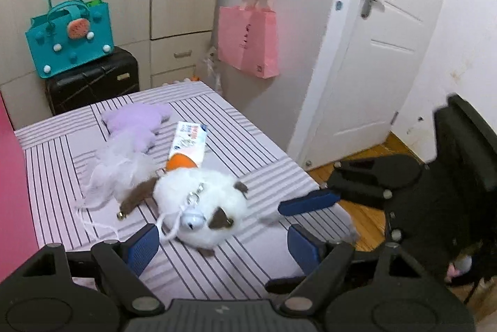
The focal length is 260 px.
**Question:** Can you confirm whether the round white plush toy seen at (201, 204) is wider than 8 inches?
**Answer:** no

**Question:** Would getting the round white plush toy seen at (201, 204) to the pale purple plush seen at (140, 119) involve moving it closer to the camera or farther from the camera?
**Answer:** farther

**Question:** Take the pale purple plush seen at (140, 119) as the reference point: in the frame, is the round white plush toy seen at (201, 204) up or down from it?
**Answer:** down

